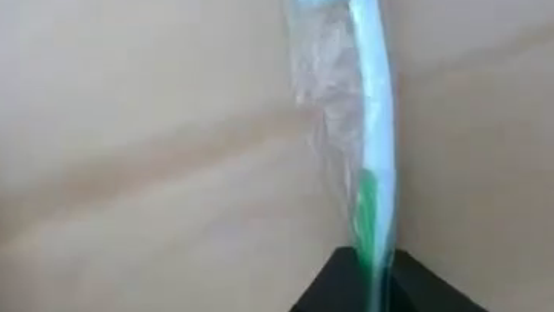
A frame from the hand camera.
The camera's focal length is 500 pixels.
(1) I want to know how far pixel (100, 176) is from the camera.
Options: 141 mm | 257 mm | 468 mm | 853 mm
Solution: 141 mm
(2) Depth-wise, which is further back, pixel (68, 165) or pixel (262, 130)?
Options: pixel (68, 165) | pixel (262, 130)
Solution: pixel (68, 165)
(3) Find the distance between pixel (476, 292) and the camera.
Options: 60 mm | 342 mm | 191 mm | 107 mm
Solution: 107 mm
